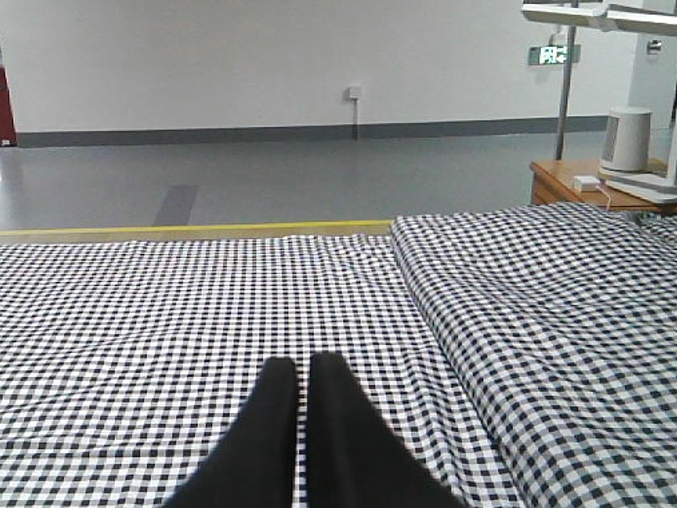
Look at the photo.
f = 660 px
### Depth to the white cylinder at (628, 138), please. [feet]
6.3 ft.

### Give the depth of the white desk lamp at (610, 15) relative to the camera. [feet]
5.1 ft.

### Which one is closer to the lens, the spot at pixel (548, 231) or the spot at pixel (673, 273), in this image?
The spot at pixel (673, 273).

### Give an estimate of the distance between the spot at pixel (576, 366) and the white cylinder at (628, 138). [feet]
4.1 ft.

### Which of the spot at pixel (524, 277) or the spot at pixel (56, 191) is the shorter distance from the camera?
The spot at pixel (524, 277).

### Could you estimate how far the spot at pixel (576, 366) is from the camera in feet?
2.9 ft.

### Can you estimate how far the white desk lamp at (610, 15) is from the spot at pixel (673, 273) in feet?
2.4 ft.

### In this picture, how far from the camera is the spot at pixel (262, 258) in feet?
4.7 ft.

